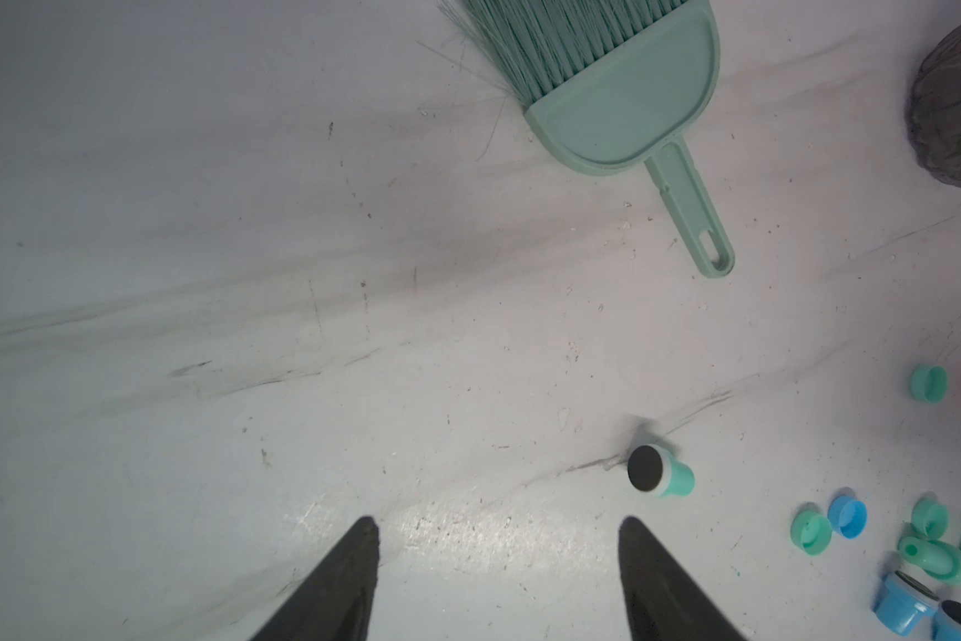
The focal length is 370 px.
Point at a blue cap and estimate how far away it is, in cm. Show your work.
Pixel: (909, 601)
Endpoints: (888, 627), (919, 582)
Size in pixels = √((919 - 888)² + (627 - 582)²) = 55 px
Real size ≈ 3.9 cm
Depth = focal length · real size / size in pixels = 370 · 3.9 / 55 = 26.2 cm
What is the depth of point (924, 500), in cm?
28.7
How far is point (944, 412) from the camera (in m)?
0.287
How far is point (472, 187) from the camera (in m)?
0.189
